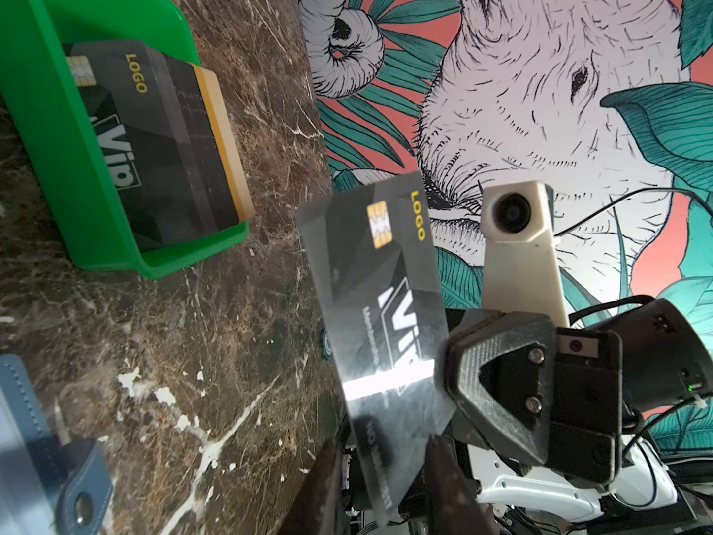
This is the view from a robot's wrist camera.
Query: Which has the larger depth value, pixel column 186, row 419 or the black card near column 390, row 383?
[A] pixel column 186, row 419 [B] the black card near column 390, row 383
Result: [A] pixel column 186, row 419
Query: Which is at less depth: pixel column 604, row 52 or pixel column 375, row 230?
[A] pixel column 375, row 230 [B] pixel column 604, row 52
Result: [A] pixel column 375, row 230
Query: Under 20 cm from the camera, pixel column 371, row 489?
[A] No [B] Yes
Result: [B] Yes
Query: Of pixel column 29, row 390 and pixel column 200, row 509, is the latter farther from the camera?
[A] No [B] Yes
Result: [B] Yes
Query: distance from pixel column 305, row 54 to the black card near column 390, row 383?
[A] 190.9 cm [B] 62.4 cm [C] 109.1 cm
Result: [B] 62.4 cm
Query: How far would I have to move to get from pixel column 200, row 509 to pixel column 186, row 419 in a straight line?
[A] 10.2 cm [B] 1.2 cm [C] 2.5 cm [D] 5.0 cm
Result: [D] 5.0 cm
